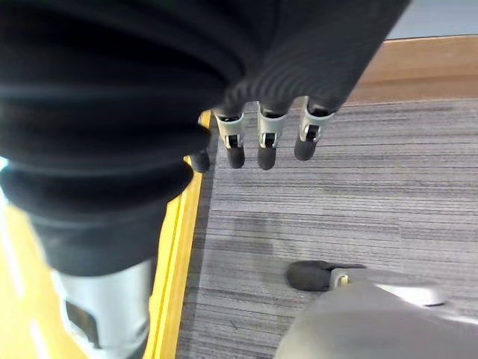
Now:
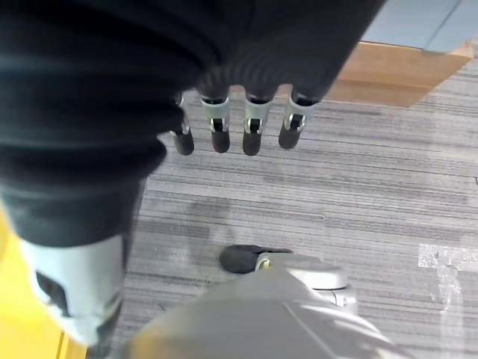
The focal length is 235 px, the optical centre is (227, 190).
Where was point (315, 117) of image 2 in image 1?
[376, 121]
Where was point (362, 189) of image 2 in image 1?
[443, 193]
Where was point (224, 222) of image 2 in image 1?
[287, 237]
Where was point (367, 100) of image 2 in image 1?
[436, 96]
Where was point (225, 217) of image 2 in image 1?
[287, 232]
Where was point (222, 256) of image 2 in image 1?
[288, 273]
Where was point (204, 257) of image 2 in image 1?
[270, 274]
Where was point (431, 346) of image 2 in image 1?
out of view
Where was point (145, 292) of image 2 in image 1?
[216, 308]
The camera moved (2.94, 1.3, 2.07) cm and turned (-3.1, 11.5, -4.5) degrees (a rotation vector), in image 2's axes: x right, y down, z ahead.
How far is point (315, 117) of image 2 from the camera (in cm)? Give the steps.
In image 1: (376, 121)
Lens distortion: small
Without the rotation = (376, 121) rotated by (3.1, -11.5, 4.5) degrees = (323, 124)
Shift in x = 323 − 315 = 8 px, too small to triangulate
Depth ≈ 65.1 cm
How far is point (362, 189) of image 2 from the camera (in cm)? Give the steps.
In image 1: (443, 193)
Lens distortion: small
Without the rotation = (443, 193) rotated by (3.1, -11.5, 4.5) degrees = (368, 194)
Shift in x = 368 − 362 = 6 px, too small to triangulate
Depth ≈ 61.2 cm
